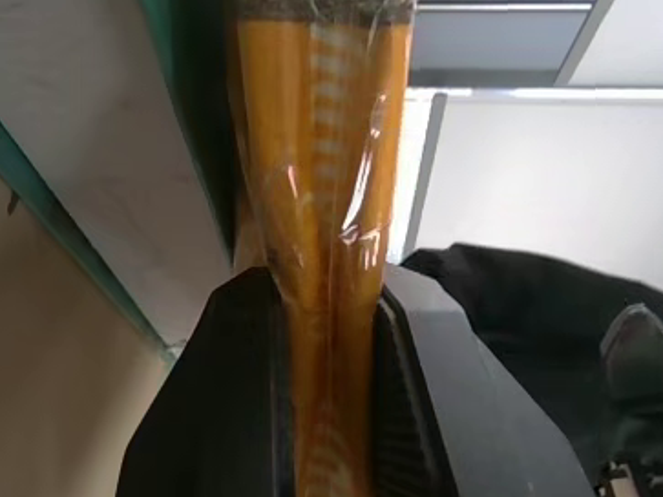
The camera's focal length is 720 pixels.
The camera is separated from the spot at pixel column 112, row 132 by 91 millimetres.
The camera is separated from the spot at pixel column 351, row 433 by 84 millimetres.
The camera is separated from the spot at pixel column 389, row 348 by 76 millimetres.
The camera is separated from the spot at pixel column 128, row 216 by 114 millimetres.
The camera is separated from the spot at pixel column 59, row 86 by 83 millimetres.
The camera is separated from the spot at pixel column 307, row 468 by 85 millimetres.
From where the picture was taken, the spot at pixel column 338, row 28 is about 73 millimetres away.
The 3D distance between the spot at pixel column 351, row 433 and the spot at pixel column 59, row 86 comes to 53 millimetres.
